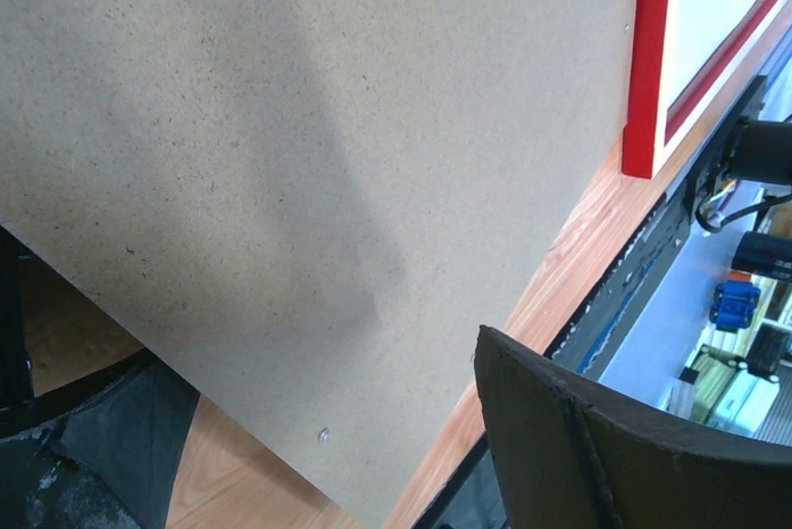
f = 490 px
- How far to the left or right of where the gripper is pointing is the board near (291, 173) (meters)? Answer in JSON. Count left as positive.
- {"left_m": 0.011}
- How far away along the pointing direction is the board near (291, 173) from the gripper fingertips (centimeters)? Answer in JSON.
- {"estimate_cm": 1.8}
